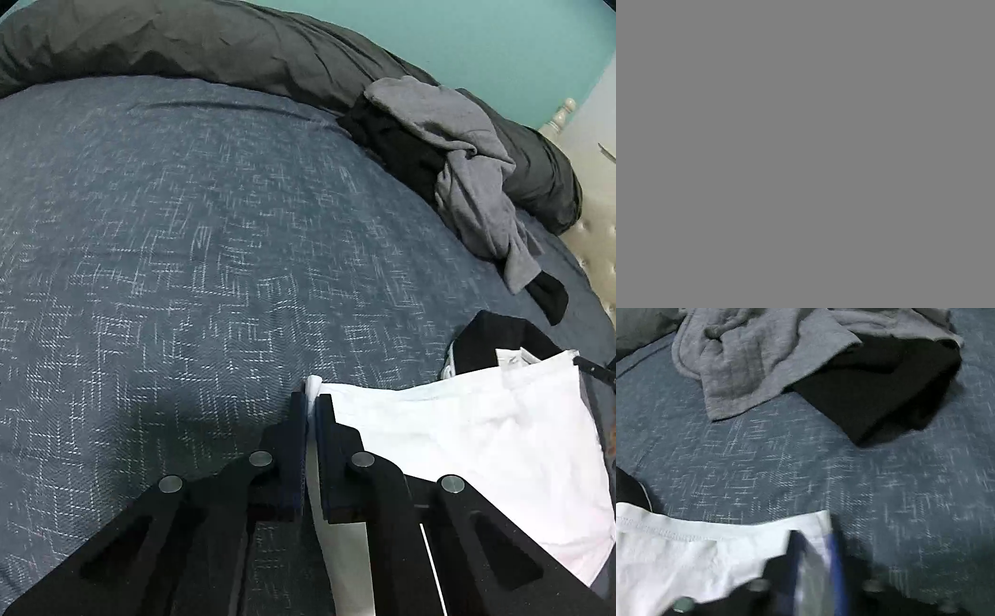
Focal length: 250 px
3D distance between the point at 735,486 and the point at 777,400 (cm)	9.2
estimated 3D distance, the point at 627,522 to the point at 726,319 (cm)	24.1
the point at 726,319 distance to camera (cm)	24.8
